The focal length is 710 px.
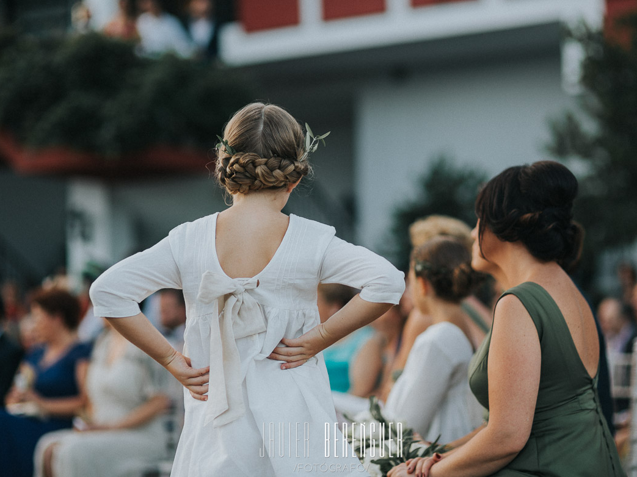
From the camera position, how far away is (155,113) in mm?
10113

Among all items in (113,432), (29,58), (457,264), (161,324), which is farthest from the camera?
(29,58)

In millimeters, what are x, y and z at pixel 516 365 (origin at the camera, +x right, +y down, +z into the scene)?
(594, 379, 2126)

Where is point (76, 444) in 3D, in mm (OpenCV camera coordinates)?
(-1593, 1362, 4733)

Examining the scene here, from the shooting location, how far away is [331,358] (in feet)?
18.2

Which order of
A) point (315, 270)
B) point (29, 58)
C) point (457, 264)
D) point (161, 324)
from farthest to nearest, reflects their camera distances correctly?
point (29, 58) > point (161, 324) > point (457, 264) > point (315, 270)

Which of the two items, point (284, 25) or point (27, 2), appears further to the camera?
point (27, 2)

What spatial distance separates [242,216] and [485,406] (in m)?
1.04

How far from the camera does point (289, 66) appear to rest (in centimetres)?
1291

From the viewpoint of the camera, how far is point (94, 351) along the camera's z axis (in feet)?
17.6

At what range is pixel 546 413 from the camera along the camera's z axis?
220cm

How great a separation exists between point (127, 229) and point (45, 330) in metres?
6.87

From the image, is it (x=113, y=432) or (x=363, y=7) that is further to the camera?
(x=363, y=7)

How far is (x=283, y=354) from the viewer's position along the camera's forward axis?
2139 mm

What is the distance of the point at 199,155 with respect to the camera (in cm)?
1100

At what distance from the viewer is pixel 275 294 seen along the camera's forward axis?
2159 millimetres

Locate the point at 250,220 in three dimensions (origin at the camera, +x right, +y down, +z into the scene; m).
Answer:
(-0.21, -0.06, 2.18)

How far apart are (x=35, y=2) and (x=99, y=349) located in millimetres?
12079

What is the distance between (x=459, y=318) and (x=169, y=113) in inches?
311

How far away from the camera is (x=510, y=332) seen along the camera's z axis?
2171 mm

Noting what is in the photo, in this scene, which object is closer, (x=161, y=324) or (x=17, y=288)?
(x=161, y=324)

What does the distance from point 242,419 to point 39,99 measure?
961 centimetres

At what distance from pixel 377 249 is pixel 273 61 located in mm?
3794
